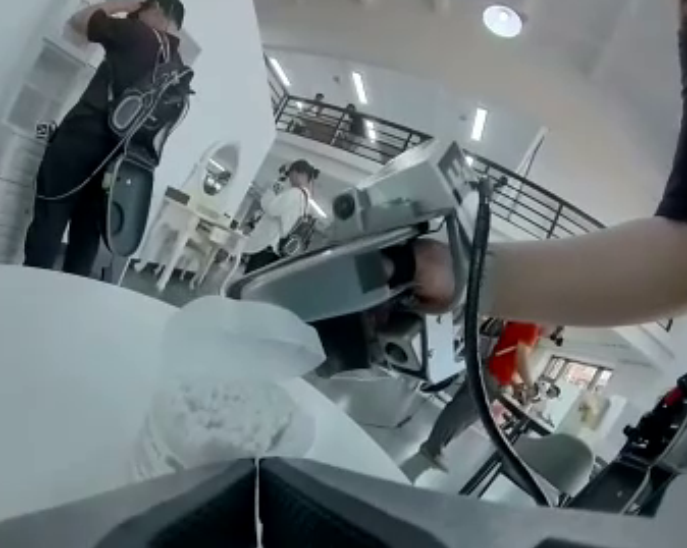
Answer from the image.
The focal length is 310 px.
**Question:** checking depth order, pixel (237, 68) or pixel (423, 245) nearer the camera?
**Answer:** Pixel (423, 245)

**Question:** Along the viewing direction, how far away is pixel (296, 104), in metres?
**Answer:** 5.93 m

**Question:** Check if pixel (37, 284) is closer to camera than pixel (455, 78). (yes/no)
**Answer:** Yes

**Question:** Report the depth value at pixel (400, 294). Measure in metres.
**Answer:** 0.19 m

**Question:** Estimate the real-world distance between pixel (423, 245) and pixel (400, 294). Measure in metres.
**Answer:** 0.03 m

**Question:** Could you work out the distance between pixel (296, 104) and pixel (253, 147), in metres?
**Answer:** 3.21 m

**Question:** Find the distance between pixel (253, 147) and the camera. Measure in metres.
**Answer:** 3.40 m

